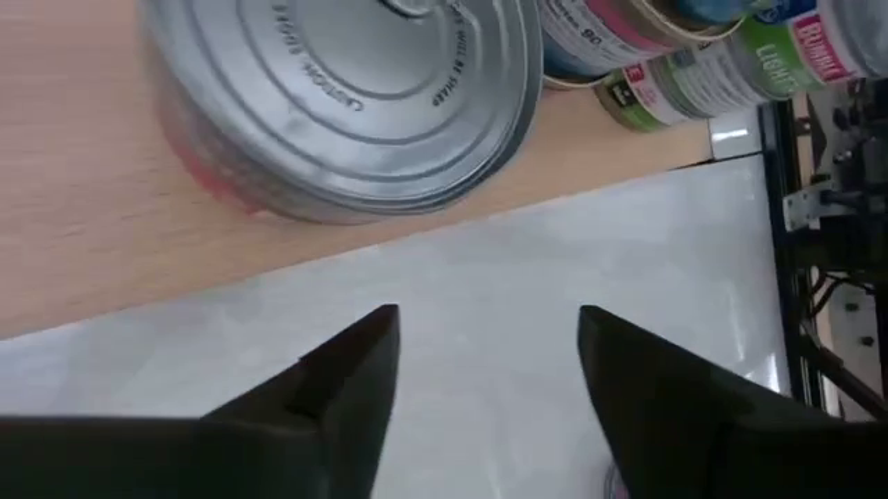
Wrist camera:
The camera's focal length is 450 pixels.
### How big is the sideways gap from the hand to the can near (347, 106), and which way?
Left: 30 mm.

